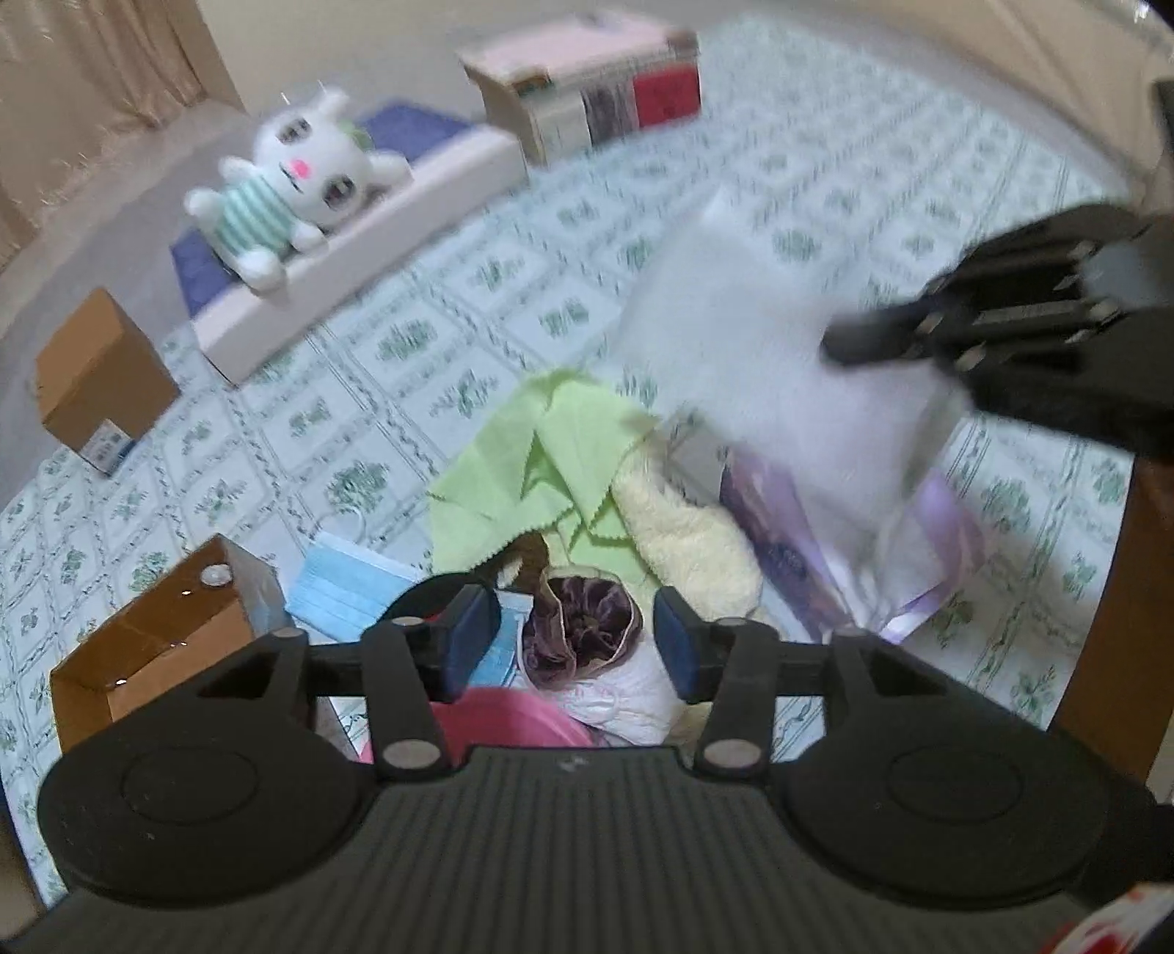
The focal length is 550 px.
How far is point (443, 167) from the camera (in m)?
0.455
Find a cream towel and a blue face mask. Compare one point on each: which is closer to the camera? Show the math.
Cream towel: at (690, 544), depth ≈ 26.3 cm
Blue face mask: at (339, 594), depth ≈ 31.8 cm
Comparison: 26.3 < 31.8
Answer: cream towel
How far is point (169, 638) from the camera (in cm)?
30.4
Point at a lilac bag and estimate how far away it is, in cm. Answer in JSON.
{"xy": [828, 557], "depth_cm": 23.6}
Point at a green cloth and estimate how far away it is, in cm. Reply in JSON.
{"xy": [541, 470], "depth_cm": 31.6}
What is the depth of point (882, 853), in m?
0.039
